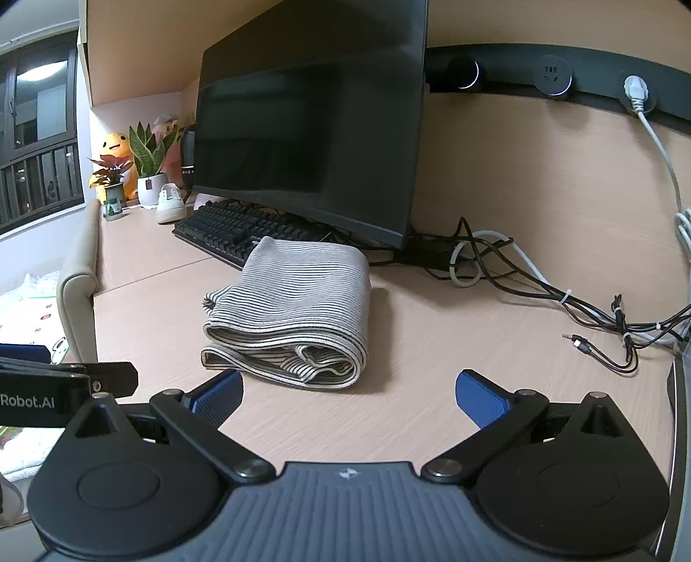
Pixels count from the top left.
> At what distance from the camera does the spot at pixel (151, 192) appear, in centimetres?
112.2 centimetres
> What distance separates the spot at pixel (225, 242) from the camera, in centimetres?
57.0 centimetres
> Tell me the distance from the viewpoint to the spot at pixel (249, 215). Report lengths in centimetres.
63.0 centimetres
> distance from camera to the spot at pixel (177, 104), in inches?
59.2 inches
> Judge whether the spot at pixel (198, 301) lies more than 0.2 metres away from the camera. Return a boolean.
true
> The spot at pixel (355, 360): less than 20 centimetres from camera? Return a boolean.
false
